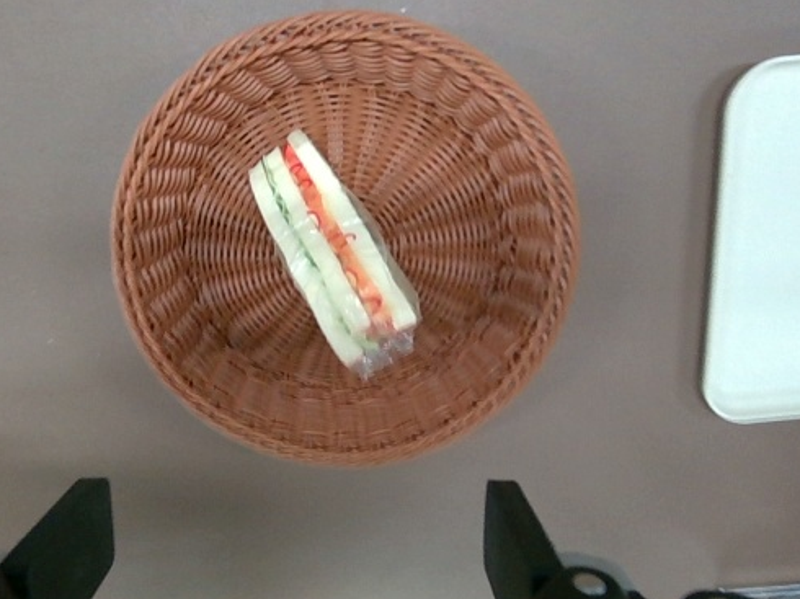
Pulling the cream tray at 795,237 toward the side edge of the photo it's farthest from: right or left?
Answer: Left.
Would a gripper starting at the right edge of the image have more or less risk of hitting the cream tray at 795,237 than one at the left edge?
Answer: More.
